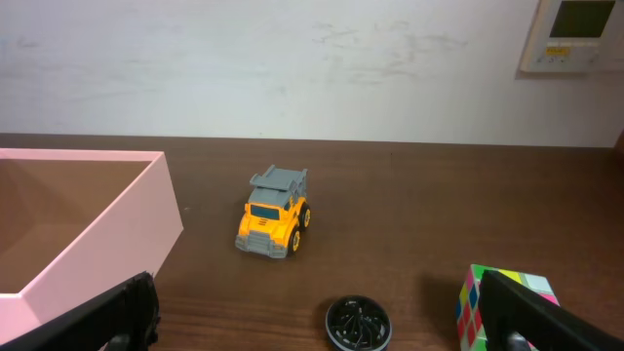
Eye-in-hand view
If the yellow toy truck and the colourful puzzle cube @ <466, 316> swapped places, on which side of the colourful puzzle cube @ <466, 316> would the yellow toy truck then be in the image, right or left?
Right
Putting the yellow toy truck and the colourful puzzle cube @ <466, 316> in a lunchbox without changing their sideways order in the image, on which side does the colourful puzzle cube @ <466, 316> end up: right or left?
Right
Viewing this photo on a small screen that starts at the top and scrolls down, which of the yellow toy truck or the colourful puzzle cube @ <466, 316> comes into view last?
The colourful puzzle cube
